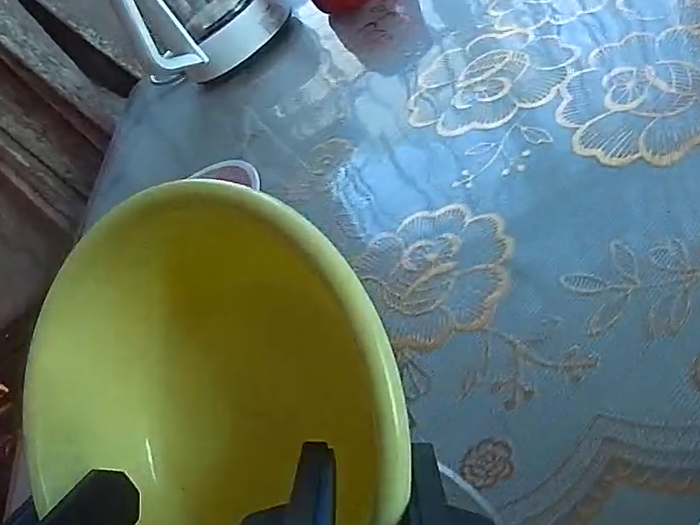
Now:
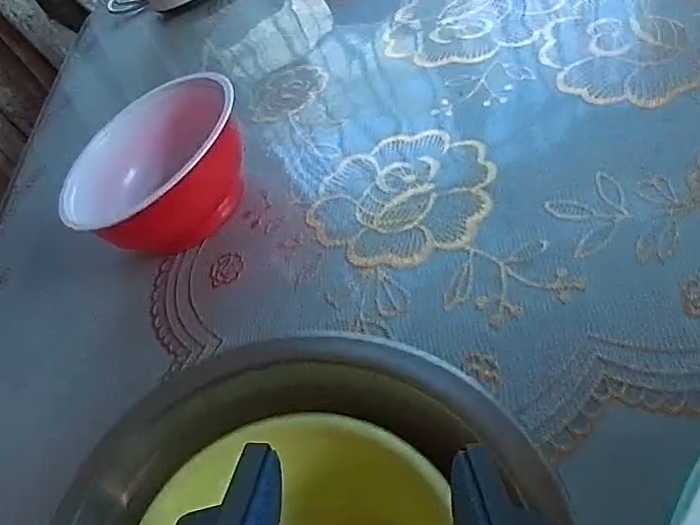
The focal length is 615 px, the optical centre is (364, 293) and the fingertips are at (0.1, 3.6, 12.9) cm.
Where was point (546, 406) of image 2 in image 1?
[554, 488]
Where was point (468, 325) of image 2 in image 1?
[485, 407]
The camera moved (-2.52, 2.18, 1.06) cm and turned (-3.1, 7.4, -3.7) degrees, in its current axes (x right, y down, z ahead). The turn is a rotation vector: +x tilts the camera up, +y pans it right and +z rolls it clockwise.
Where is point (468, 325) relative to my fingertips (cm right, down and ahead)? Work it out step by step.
In image 1: (485, 407)
Lens distortion: small
Corrected for the turn = (485, 407) rotated by (3.1, -7.4, 3.7) degrees = (397, 376)
Parallax in x = 397 - 468 = -71 px
Pixels from centre = 397 - 364 = 33 px
Depth = (focal length × move right - pixels from centre × move ahead) / parallax = (615 × (-2.52) - 33 × 1.06) / (-71) = (-1549.8 - 34.98) / (-71) = -1584.78 / (-71) = 22.3 cm
Right of the camera = (x - centre x) × depth / focal length = (468 - 364) × 22.3 / 615 = 3.8 cm
Down from the camera = (y - centre y) × depth / focal length = (325 - 293) × 22.3 / 615 = 1.2 cm
From the fingertips = (right, down, depth) - fingertips = (3.8, 1.2, 22.3) - (0.1, 3.6, 12.9) = (3.7, -2.4, 9.4) cm
If I closed now, would that point be between the fingertips? no
